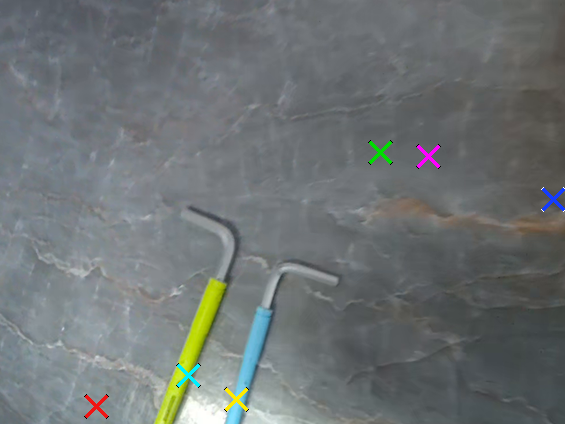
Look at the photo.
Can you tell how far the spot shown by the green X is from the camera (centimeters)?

17.4

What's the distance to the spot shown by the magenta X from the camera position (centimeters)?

17.0

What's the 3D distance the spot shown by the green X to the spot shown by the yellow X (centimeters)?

11.7

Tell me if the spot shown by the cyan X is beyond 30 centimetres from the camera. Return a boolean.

False

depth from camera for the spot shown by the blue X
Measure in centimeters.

15.8

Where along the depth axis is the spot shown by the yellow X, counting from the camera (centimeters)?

16.0

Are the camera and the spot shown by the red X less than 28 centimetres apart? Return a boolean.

True

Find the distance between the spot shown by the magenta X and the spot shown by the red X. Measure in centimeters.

18.7

